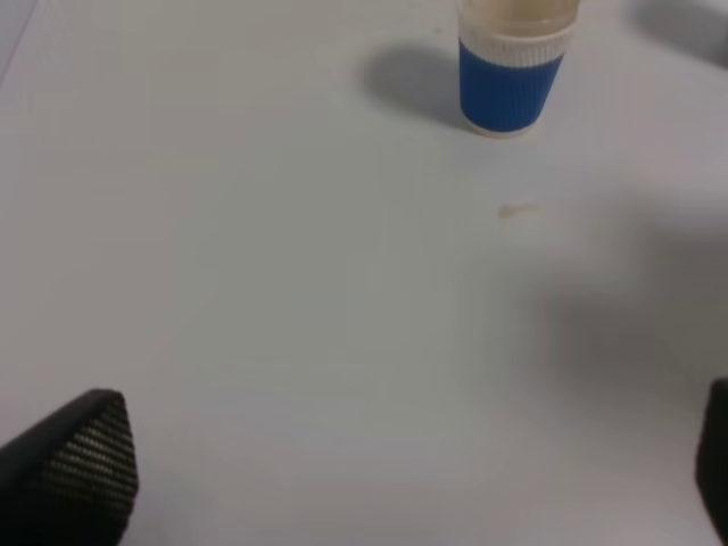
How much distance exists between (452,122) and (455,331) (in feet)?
0.566

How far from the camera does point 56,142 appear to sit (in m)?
0.503

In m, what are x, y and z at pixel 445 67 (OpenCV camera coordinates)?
(0.063, -0.153, 0.531)

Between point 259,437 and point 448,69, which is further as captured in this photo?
point 448,69

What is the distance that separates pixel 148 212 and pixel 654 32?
406 millimetres

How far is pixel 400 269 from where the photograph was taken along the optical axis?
42.3cm

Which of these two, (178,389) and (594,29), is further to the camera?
(594,29)

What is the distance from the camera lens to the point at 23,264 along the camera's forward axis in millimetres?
436

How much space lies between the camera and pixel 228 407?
369 millimetres

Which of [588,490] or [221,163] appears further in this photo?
[221,163]

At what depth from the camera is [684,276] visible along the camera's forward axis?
1.354 feet

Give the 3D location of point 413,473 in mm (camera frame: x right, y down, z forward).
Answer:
(25, 102, 343)

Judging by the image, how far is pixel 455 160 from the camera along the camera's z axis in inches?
18.67

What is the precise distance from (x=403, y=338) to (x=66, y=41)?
0.391 m

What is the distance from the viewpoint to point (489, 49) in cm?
41.4

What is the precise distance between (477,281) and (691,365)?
12.4cm

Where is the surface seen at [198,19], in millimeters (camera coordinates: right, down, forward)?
(-136, -205, 576)

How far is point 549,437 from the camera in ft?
1.161

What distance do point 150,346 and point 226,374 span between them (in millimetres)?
49

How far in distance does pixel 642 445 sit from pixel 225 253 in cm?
26.1

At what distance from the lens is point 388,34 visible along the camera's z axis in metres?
0.557
